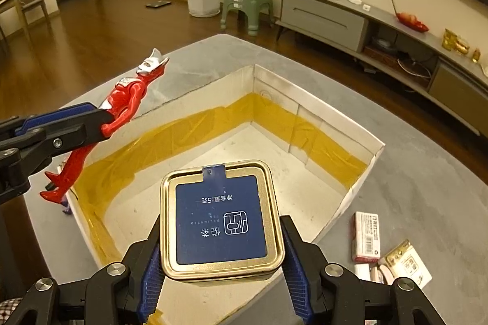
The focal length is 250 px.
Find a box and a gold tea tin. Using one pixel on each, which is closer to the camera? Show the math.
Box: pixel (366, 245), depth ≈ 27.7 cm
Gold tea tin: pixel (220, 224), depth ≈ 9.5 cm
Compare the depths: 9.5 < 27.7
Closer to the camera: gold tea tin
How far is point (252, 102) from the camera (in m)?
0.406
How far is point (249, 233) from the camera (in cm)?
9.1
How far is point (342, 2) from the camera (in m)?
1.237
